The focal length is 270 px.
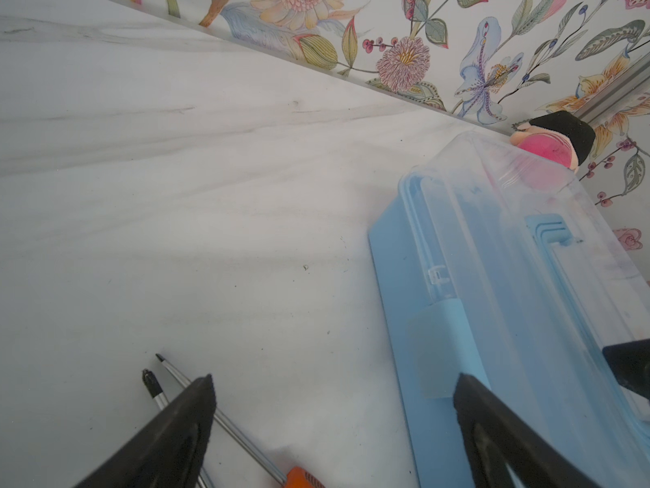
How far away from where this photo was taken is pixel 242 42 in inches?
14.65

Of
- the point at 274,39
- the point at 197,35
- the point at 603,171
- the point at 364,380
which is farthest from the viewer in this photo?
the point at 603,171

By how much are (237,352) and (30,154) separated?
0.621 ft

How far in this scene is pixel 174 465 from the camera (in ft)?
0.263

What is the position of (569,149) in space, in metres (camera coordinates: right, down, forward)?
(0.418, -0.152, 0.444)

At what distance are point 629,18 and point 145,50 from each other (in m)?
0.719

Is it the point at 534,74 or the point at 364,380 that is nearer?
the point at 364,380

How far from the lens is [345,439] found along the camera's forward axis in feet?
0.608

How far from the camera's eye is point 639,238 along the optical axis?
1.682ft

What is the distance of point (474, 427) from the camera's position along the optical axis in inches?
3.26

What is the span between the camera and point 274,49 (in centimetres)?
39.2

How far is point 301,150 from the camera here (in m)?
0.294

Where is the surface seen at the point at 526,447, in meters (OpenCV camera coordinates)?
(0.047, 0.044, 0.062)

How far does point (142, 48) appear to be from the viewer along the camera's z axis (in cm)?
27.5

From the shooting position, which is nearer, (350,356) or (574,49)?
(350,356)

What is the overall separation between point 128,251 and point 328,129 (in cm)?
23.6

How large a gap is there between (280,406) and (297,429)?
1.7 centimetres
